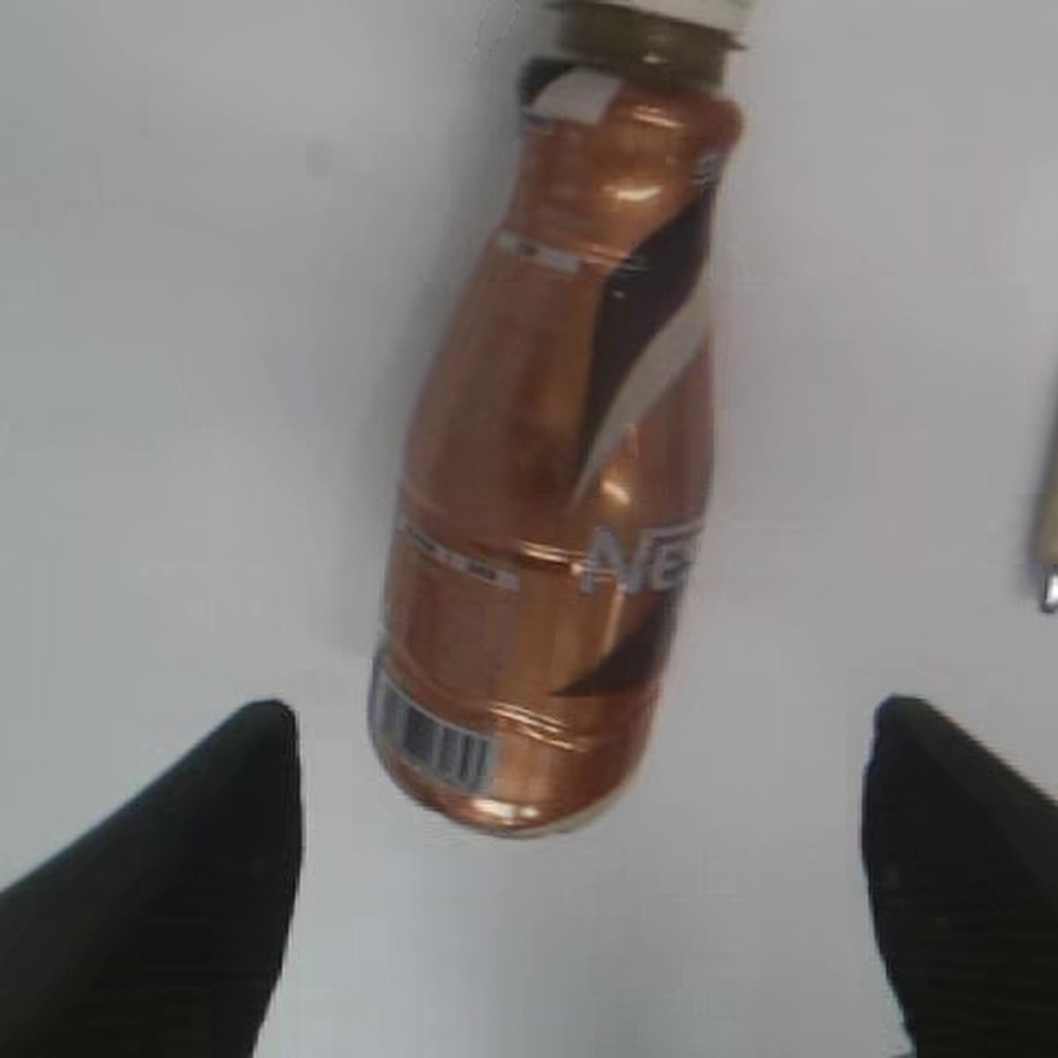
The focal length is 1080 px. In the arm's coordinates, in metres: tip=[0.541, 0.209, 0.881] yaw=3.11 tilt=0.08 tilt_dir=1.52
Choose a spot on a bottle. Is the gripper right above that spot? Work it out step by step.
Bottle: pixel (556, 474)
Spot straight below the gripper: (583, 516)
Error right in the picture ≈ -0.004 m
Error up in the picture ≈ 0.007 m
Picture right, in the arm's axes = (cos(yaw), sin(yaw)) = (cos(3.11), sin(3.11)) = (-1.000, 0.032)
Picture up, in the arm's axes = (-sin(yaw), cos(yaw)) = (-0.032, -1.000)
Move = error right × picture right + error up × picture up = -0.004 × (-1.000, 0.032) + 0.007 × (-0.032, -1.000) = (0.004, -0.007) m
Goal = tip + move = (0.541, 0.209) + (0.004, -0.007) = (0.545, 0.202) m
Length of the move = √(0.004² + (-0.007)²) = 0.008 m
Lined up (within 0.02 m)? 0.008 < 0.02, so yes
